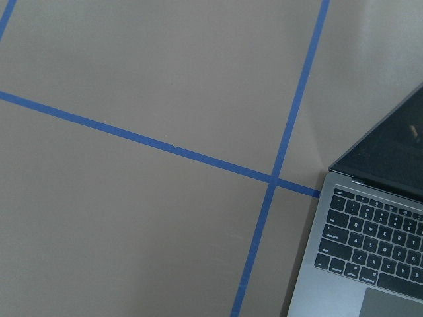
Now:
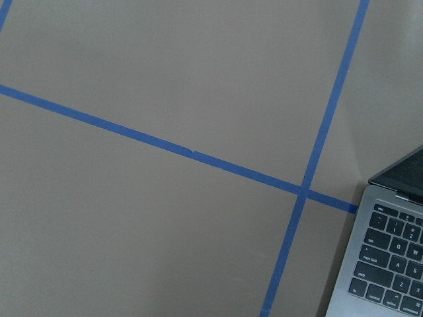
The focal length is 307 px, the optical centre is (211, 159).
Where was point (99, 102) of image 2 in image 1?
[90, 105]
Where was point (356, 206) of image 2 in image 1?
[319, 191]
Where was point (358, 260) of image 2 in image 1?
[322, 238]
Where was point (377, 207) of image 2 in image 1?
[336, 191]
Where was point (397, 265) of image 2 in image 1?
[355, 240]
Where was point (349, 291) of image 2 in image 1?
[315, 265]
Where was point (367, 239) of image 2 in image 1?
[329, 219]
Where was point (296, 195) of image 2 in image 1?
[267, 183]
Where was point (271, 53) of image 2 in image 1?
[243, 61]
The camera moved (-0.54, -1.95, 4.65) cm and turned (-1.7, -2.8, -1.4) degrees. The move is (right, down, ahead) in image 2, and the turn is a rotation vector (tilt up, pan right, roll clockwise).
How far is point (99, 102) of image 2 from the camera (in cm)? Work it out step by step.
Match in image 1: (90, 105)
Lens distortion: small
Corrected for the turn = (90, 105) rotated by (1.7, 2.8, 1.4) degrees = (108, 94)
Shift in x = 108 − 99 = 9 px, too small to triangulate
Estimated depth ≈ 35.7 cm
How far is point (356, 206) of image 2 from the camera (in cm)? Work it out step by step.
Match in image 1: (319, 191)
Lens distortion: small
Corrected for the turn = (319, 191) rotated by (1.7, 2.8, 1.4) degrees = (335, 185)
Shift in x = 335 − 356 = -21 px
Pixels from centre = 335 − 211 = 124 px
Depth = (focal length × move right − pixels from centre × move ahead) / shift = (307 × (-0.54) − 124 × 4.65) / (-21) = (-165.78 − 576.6) / (-21) = -742.38 / (-21) = 35.4 cm
